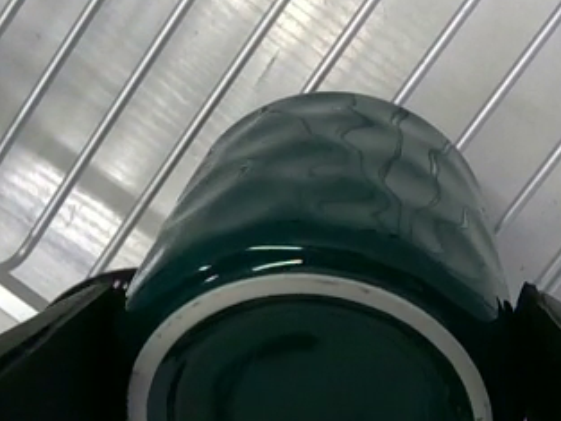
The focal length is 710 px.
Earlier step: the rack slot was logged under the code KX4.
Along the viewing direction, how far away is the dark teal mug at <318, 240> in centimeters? 11.3 centimetres
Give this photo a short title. Green Mug Above a Wire Rack
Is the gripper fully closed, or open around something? Open around the mug
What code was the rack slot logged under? The rack slot was logged under the code KX4.
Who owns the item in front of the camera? The photo can't tell us who owns it.
